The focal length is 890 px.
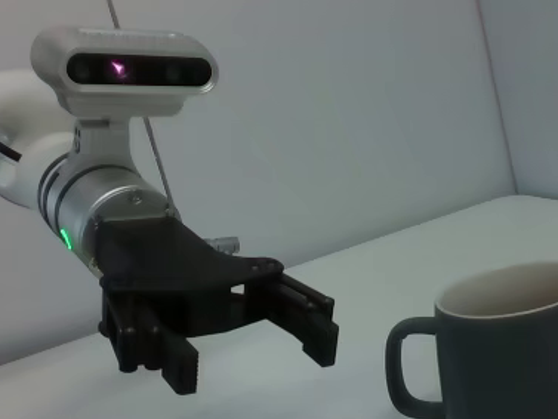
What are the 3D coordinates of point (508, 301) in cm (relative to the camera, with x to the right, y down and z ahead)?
(12.5, 5.0, 48.0)

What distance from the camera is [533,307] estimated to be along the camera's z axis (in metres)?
0.473

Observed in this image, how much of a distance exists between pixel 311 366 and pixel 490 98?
460 mm

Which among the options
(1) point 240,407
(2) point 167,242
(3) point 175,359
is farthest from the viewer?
(1) point 240,407

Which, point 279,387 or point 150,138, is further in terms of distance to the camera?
point 150,138

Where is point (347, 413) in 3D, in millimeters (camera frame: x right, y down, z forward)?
(43, 129, 558)

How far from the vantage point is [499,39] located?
0.944m

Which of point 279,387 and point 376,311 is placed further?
point 376,311

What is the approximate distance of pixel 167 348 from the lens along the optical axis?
1.362ft

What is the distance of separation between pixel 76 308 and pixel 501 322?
549mm

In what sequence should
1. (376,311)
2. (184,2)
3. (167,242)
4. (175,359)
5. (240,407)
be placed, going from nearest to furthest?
1. (175,359)
2. (167,242)
3. (240,407)
4. (376,311)
5. (184,2)

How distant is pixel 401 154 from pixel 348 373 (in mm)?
399

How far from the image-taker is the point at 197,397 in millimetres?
649

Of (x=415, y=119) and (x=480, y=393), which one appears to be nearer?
(x=480, y=393)

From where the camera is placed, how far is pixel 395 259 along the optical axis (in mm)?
865

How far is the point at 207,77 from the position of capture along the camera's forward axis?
500mm

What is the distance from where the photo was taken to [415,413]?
51.3 cm

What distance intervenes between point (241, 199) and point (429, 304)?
27.7 cm

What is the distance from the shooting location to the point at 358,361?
0.635 m

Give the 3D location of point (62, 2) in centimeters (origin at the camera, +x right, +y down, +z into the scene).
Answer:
(-19.7, -19.0, 85.4)

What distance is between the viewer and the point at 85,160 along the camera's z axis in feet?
1.749

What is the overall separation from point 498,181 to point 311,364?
437mm

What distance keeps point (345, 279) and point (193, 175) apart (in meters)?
0.190
